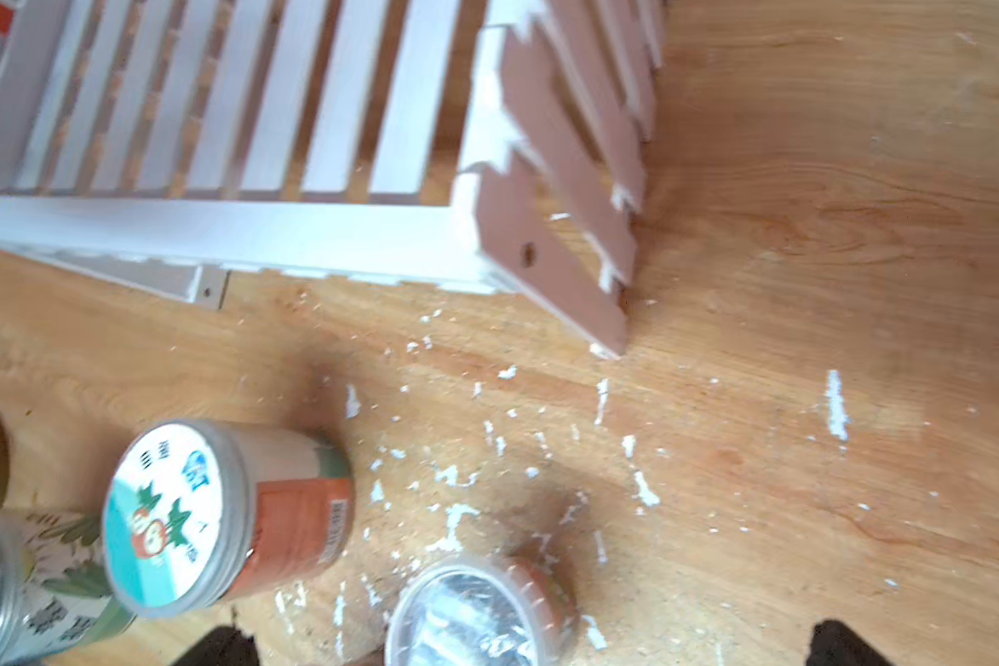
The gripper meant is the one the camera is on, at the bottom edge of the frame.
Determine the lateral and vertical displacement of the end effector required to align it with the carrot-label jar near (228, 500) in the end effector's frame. Left: 13.3 cm, down: 8.8 cm
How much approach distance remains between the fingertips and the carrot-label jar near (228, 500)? Roughly 13.2 cm
